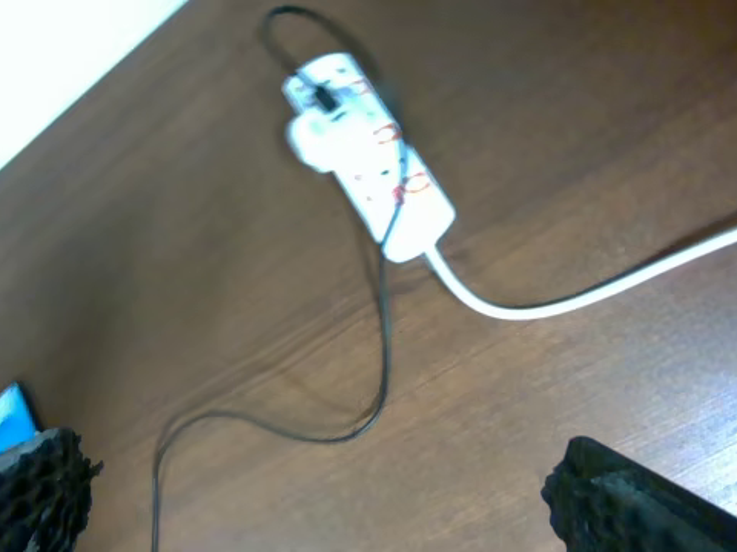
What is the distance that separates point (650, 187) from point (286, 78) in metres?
0.345

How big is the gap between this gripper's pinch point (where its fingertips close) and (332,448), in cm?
36.4

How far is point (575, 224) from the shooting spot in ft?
1.356

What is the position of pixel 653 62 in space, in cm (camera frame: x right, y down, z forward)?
(22.7, -17.2, 41.6)

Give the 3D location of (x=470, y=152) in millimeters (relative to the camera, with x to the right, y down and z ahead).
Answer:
(88, -108, 444)

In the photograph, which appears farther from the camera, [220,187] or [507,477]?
[220,187]

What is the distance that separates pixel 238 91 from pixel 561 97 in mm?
314

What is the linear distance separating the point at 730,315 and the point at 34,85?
2.300 ft

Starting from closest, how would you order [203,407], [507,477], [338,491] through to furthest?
[507,477], [338,491], [203,407]

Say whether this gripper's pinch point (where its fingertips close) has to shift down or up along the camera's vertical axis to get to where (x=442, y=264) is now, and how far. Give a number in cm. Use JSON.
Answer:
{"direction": "up", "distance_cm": 4.4}

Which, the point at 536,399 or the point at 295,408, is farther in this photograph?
the point at 295,408

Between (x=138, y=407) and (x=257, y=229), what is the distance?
0.222 meters

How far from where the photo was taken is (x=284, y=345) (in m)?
0.462

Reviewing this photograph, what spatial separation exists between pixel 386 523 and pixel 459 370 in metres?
0.143

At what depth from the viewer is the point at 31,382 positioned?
21.15 inches

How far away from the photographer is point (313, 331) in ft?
1.500

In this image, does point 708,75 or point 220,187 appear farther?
point 220,187

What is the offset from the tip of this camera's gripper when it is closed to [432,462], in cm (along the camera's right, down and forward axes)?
(6.0, 11.9, 32.2)

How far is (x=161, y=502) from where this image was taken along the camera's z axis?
0.473m

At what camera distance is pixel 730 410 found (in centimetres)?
37.1

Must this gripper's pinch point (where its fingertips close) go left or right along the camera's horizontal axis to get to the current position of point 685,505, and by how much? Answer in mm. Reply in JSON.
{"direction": "right", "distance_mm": 50}

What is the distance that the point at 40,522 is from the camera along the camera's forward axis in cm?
7.8

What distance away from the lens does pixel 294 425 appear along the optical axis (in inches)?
17.70

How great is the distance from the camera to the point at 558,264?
413 mm

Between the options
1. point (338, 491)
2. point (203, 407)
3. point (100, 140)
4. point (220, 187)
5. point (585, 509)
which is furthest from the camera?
point (100, 140)

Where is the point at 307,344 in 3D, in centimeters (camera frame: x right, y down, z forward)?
(-5.6, 6.3, 45.7)

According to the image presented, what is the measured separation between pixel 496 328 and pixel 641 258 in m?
0.120
